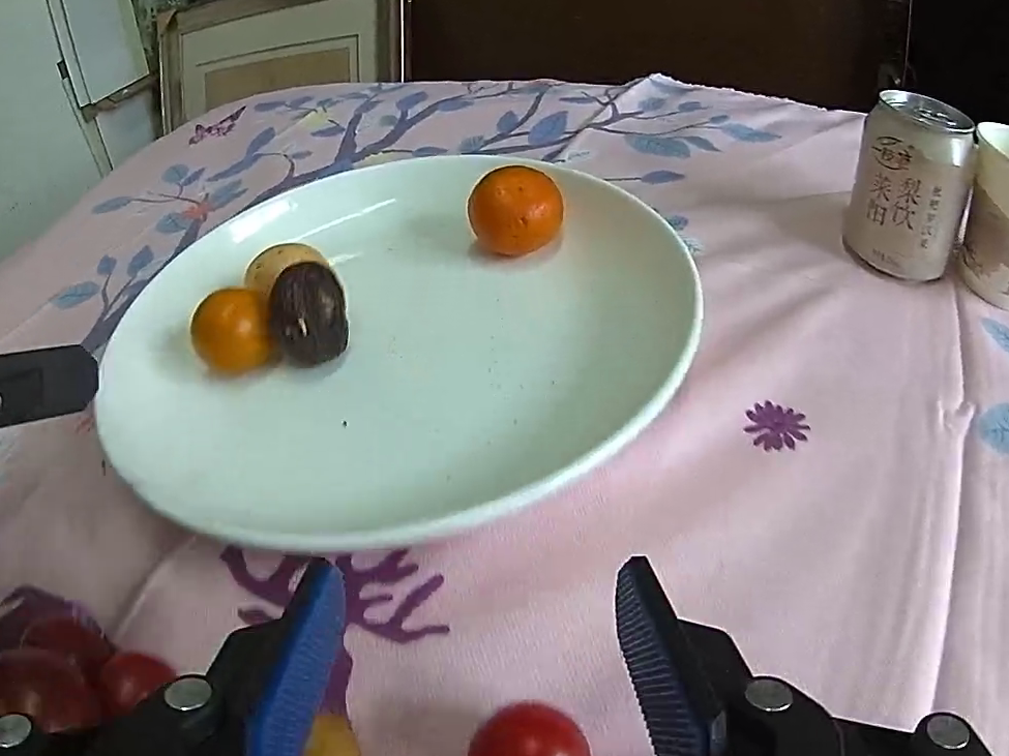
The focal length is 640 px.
(1) Panning which way, right or left, would be a mistake if you want the paper cup centred in the shot?
Solution: Left
(2) Would a gripper nudging the paper cup straight to the image's closest side edge push it left or right?
Solution: Right
(3) Does moving the dark wrinkled fruit located at (308, 301) to the image centre require decreasing its x-coordinate?
Solution: No
(4) Would the dark wrinkled fruit located at (308, 301) have to move rightward in the picture to reach its centre?
Solution: Yes
